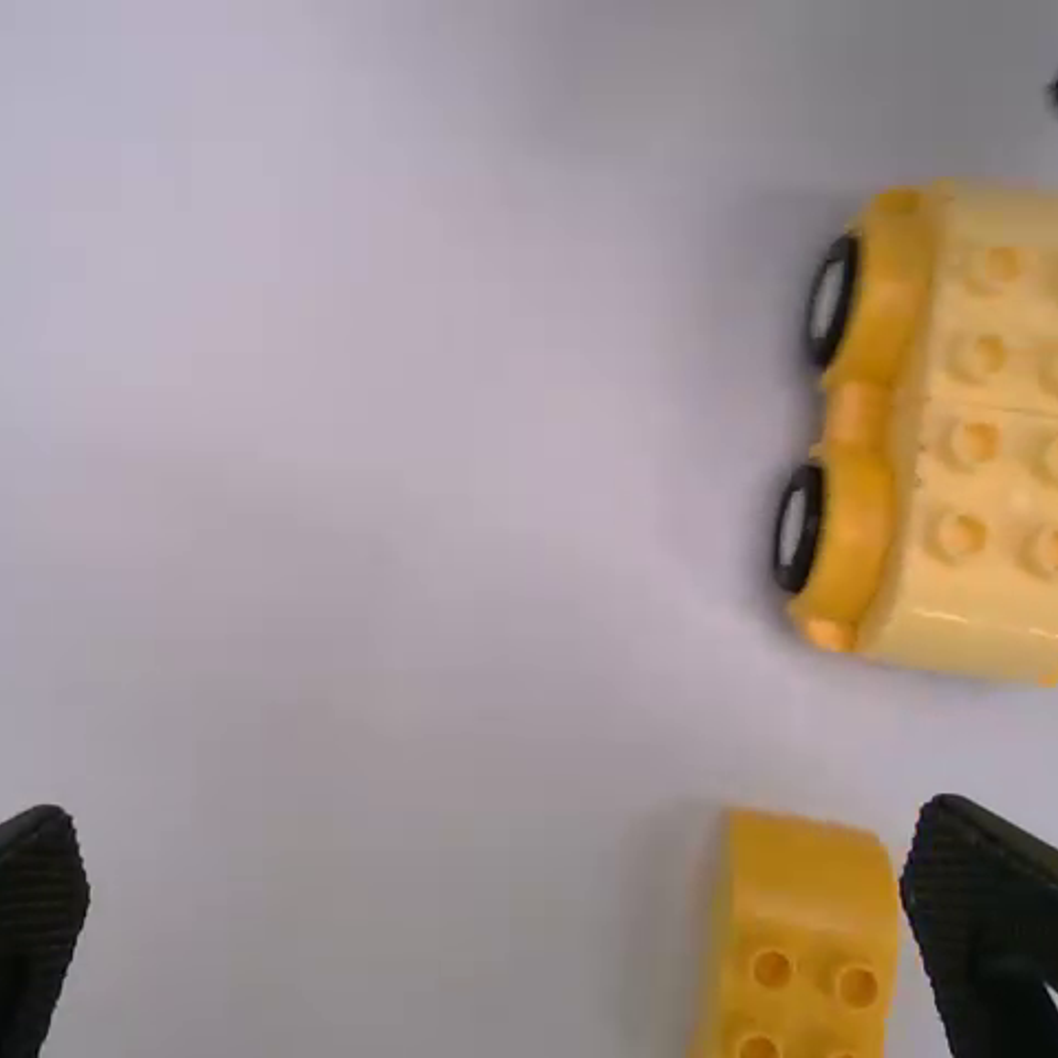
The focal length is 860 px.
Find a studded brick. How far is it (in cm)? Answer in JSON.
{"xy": [803, 937], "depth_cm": 16.3}
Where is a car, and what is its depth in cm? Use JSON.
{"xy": [992, 430], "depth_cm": 14.9}
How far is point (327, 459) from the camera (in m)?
0.200
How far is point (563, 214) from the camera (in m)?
0.199
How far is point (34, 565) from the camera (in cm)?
20.4
